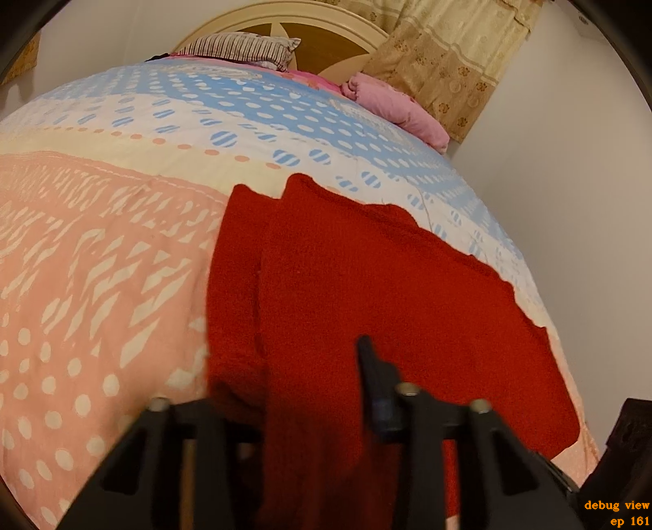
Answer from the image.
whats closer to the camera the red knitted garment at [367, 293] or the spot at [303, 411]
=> spot at [303, 411]
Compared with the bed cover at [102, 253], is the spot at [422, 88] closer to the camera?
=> no
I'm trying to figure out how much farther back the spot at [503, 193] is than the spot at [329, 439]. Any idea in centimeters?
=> 139.5
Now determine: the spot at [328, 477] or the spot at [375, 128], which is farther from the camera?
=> spot at [375, 128]
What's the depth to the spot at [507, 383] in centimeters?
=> 15.6
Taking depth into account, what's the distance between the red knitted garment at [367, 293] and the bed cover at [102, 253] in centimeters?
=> 16.0
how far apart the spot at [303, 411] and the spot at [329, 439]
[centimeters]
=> 1.6
